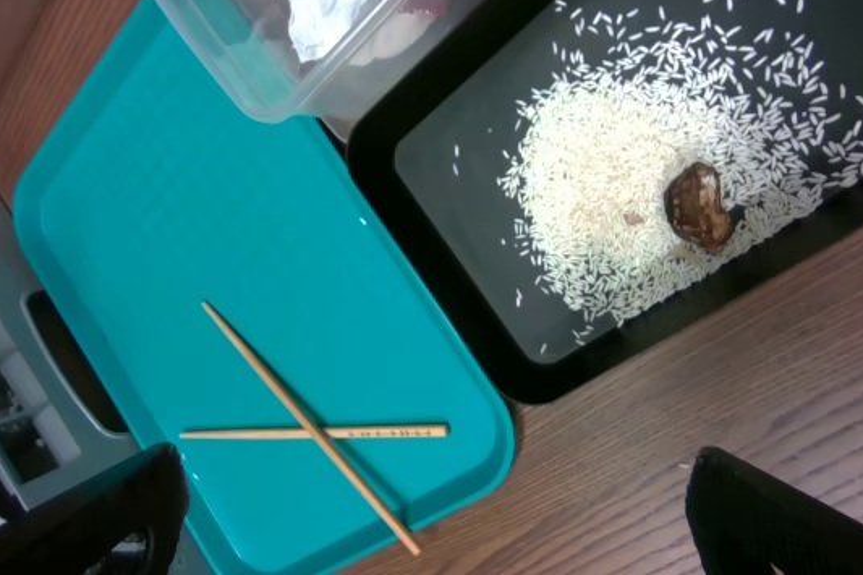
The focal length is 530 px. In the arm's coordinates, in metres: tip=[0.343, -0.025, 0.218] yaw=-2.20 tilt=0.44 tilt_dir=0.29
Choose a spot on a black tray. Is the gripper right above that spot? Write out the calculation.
Black tray: pixel (533, 381)
Spot straight below the gripper: (572, 282)
Error right in the picture ≈ -0.019 m
Error up in the picture ≈ -0.059 m
Picture right, in the arm's axes = (cos(yaw), sin(yaw)) = (cos(-2.20), sin(-2.20)) = (-0.589, -0.808)
Picture up, in the arm's axes = (-sin(yaw), cos(yaw)) = (0.808, -0.589)
Move = error right × picture right + error up × picture up = -0.019 × (-0.589, -0.808) + (-0.059) × (0.808, -0.589) = (-0.036, 0.050) m
Target = tip + move = (0.343, -0.025) + (-0.036, 0.050) = (0.307, 0.025) m
Distance to move = √((-0.036)² + 0.050²) = 0.062 m
Lined up (within 0.02 m)? 0.062 ≥ 0.02, so no
